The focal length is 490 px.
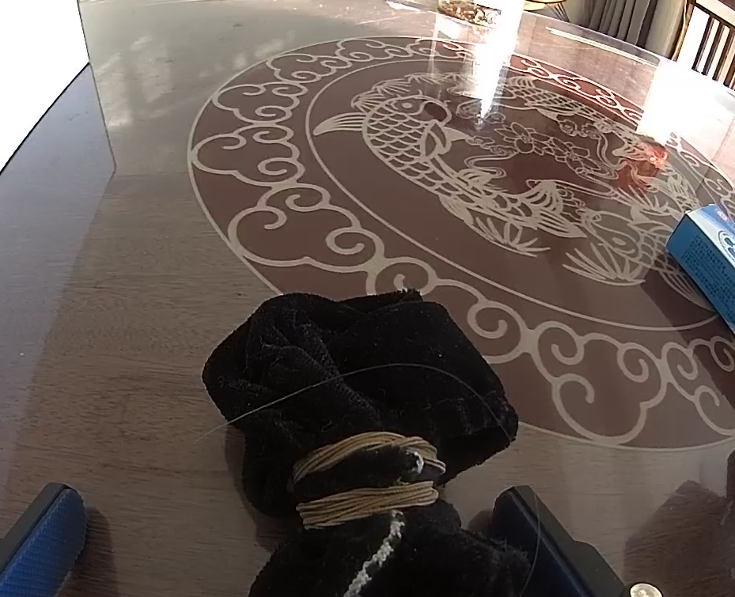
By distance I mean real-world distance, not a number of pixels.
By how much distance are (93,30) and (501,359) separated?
428 millimetres

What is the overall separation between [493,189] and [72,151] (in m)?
0.201

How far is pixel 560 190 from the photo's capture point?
220 millimetres

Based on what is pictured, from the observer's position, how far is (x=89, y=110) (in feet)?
0.759

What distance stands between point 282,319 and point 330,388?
0.019m

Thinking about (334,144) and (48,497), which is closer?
(48,497)

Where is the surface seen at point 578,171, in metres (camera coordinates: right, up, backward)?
(0.114, 0.068, -0.237)

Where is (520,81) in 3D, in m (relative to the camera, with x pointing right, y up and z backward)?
(0.114, 0.154, -0.313)

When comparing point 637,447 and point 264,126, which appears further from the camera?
point 264,126

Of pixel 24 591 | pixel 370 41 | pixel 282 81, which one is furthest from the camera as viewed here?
pixel 370 41

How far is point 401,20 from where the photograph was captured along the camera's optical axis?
37.7cm

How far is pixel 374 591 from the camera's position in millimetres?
68

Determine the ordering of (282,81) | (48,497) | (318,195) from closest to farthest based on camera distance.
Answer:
(48,497)
(318,195)
(282,81)

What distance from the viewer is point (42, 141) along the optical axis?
0.208m

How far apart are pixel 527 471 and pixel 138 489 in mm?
104

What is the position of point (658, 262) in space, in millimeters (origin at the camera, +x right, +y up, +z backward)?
(137, 20, -198)

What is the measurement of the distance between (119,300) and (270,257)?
2.09 inches

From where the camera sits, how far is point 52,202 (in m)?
0.175

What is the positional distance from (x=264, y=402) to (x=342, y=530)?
0.096 ft

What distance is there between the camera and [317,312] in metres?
0.107

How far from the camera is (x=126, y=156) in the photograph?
0.200 metres

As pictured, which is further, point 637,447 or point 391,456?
point 637,447

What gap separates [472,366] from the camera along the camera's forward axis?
0.343ft
